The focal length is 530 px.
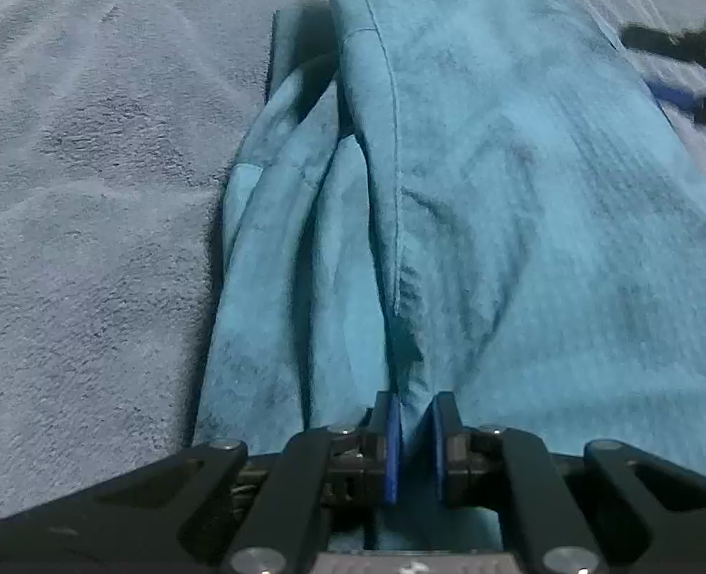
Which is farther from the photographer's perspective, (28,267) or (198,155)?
(198,155)

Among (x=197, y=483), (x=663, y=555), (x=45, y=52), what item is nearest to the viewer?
(x=663, y=555)

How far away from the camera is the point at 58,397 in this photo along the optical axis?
0.17m

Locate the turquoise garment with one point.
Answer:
(493, 204)

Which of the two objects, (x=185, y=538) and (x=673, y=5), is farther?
(x=673, y=5)

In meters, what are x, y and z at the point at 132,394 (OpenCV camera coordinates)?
(-0.085, 0.041, 0.188)

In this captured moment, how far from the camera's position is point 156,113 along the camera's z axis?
0.25m

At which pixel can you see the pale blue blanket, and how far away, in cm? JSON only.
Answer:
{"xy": [16, 105], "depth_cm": 22.3}

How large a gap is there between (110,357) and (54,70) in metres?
0.17

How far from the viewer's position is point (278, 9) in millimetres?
327

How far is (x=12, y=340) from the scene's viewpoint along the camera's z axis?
176 mm

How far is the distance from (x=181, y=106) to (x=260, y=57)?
0.07 metres

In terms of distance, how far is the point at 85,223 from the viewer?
8.30 inches

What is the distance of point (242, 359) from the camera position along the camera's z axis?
0.17m

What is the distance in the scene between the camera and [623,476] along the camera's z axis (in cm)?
7.8

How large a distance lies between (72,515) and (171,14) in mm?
309

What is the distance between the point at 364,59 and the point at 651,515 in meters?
0.20

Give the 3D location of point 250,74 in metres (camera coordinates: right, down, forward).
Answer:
(-0.062, -0.123, 0.288)

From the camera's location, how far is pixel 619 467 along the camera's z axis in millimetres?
81
